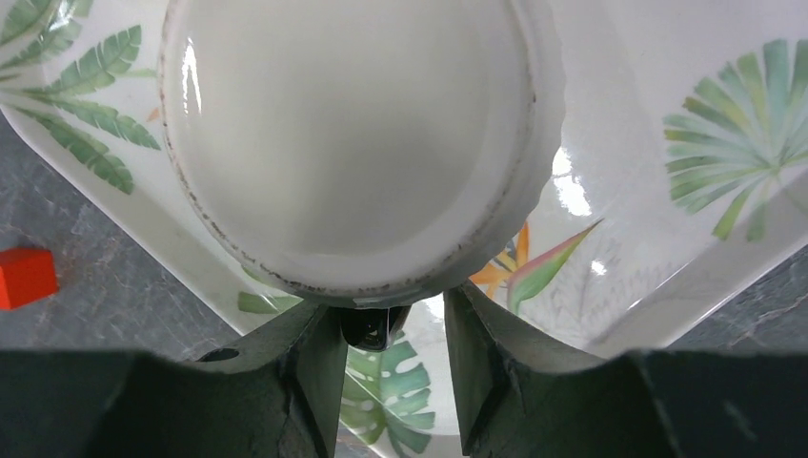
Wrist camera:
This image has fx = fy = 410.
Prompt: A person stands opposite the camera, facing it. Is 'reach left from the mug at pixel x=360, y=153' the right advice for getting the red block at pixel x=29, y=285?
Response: no

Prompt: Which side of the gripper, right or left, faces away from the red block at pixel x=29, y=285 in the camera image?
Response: right

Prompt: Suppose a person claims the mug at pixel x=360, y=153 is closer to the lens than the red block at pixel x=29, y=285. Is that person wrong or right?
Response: right

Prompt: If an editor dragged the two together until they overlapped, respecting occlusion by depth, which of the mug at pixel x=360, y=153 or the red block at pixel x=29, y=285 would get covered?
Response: the red block

